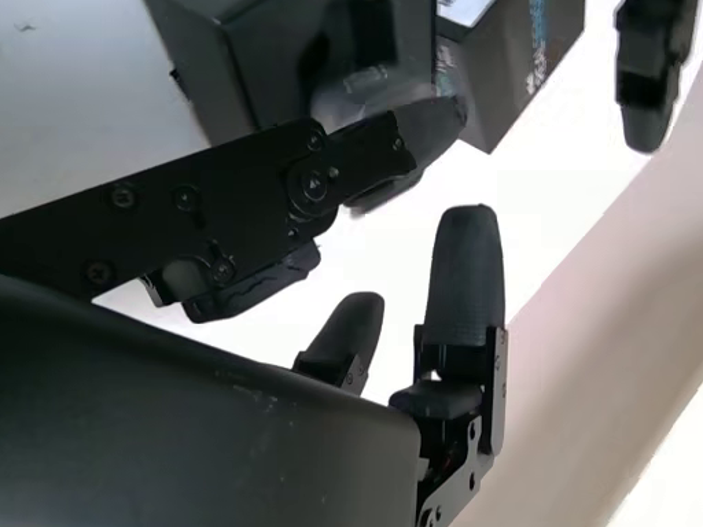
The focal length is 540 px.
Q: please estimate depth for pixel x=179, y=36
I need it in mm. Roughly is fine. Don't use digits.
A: One hundred fifty-five millimetres.
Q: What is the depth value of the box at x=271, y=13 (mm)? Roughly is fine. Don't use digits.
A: One hundred forty-three millimetres.
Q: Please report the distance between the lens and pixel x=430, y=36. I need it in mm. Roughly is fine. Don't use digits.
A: Two hundred one millimetres.
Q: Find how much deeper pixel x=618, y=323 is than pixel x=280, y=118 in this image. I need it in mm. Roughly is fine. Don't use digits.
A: Six hundred seventy-four millimetres.
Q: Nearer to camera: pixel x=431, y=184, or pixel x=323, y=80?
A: Pixel x=323, y=80.
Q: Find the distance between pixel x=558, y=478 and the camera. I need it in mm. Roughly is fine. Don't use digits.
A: Seven hundred seventy-five millimetres.
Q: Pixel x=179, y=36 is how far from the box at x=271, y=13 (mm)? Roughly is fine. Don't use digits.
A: Thirty millimetres.
